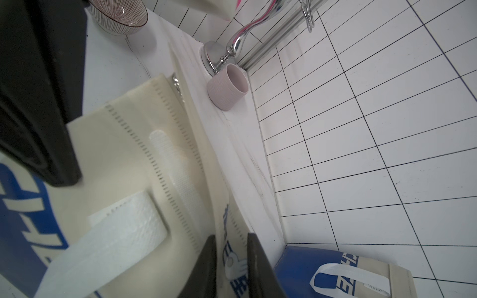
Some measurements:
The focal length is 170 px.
Measured along the approach axis, the fingertips are short of the bag at pixel <315, 272> by 0.162 m.
The forward offset of the white handle at pixel <376, 281> from the gripper's fingertips along the gripper's pointing direction is 0.120 m.
You point straight at the bag at pixel <315, 272> after moving 0.191 m to the right and 0.320 m down.
The left/right displacement of the white handle at pixel <376, 281> relative to the tool tip is 0.279 m to the right.
